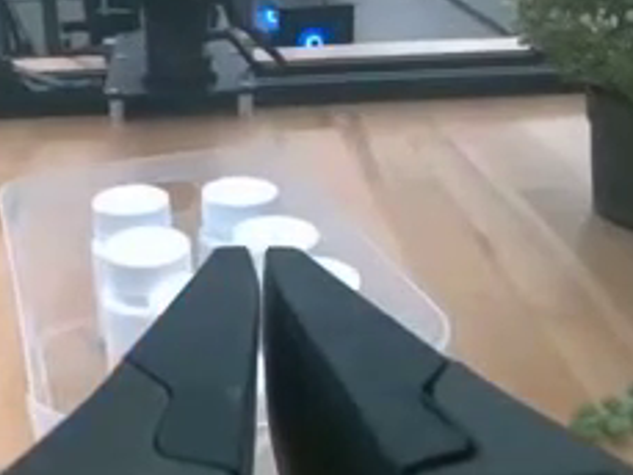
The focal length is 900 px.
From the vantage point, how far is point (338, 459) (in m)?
0.078

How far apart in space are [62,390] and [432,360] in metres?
0.348

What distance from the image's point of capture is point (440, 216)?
573mm

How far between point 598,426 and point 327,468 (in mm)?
329

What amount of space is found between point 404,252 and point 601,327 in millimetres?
114

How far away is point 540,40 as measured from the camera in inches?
19.71

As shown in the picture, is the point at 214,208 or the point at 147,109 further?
the point at 147,109

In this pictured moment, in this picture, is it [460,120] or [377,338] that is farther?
[460,120]

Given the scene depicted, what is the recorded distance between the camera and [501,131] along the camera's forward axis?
0.717 meters

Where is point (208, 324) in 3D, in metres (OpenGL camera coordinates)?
(-0.010, -0.008, -0.082)

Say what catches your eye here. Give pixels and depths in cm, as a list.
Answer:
- bottles (139,238): 37.0 cm

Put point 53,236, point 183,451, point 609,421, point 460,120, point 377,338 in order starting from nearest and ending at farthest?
point 183,451, point 377,338, point 609,421, point 53,236, point 460,120

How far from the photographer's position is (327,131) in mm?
716

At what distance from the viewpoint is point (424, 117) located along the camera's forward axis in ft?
2.445

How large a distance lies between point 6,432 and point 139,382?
0.330 m

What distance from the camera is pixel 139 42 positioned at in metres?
0.829

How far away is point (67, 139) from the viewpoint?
69.1 centimetres

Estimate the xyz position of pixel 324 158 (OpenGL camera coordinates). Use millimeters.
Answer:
(4, 58, -659)
